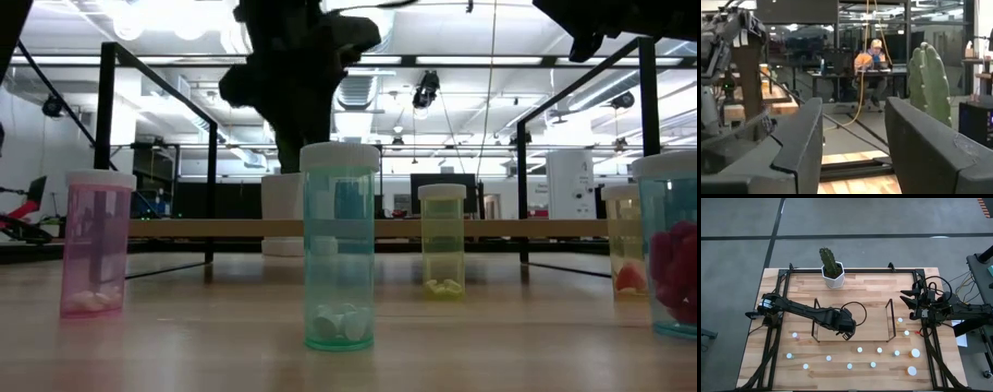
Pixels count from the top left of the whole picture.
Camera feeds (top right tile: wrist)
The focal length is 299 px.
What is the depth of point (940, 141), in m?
0.073
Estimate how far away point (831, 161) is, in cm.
90.8
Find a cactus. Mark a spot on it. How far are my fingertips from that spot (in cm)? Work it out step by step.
Where the fingertips would meet: at (861, 113), depth ≈ 10.9 cm
Cactus: at (931, 83), depth ≈ 47.3 cm
Forward = object depth - fingertip depth = 47.3 - 10.9 = 36.4 cm
Right of the fingertips ≈ 14.7 cm
Down from the fingertips ≈ 1.5 cm
Distance = √(forward² + right² + down²) = √(36.4² + 14.7² + 1.5²) = 39.3 cm
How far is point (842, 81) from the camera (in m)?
4.791
